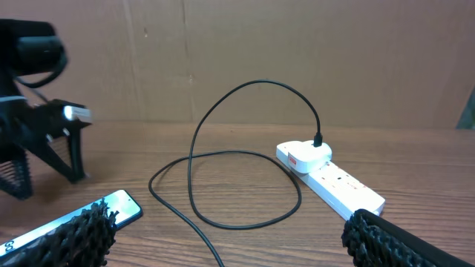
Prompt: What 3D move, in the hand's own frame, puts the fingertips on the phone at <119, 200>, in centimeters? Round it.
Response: Using the gripper's own axes, the move from the fingertips to the phone at <119, 200> is 18 centimeters left, 18 centimeters down and 22 centimeters forward.

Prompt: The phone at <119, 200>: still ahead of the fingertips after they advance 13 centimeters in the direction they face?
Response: yep

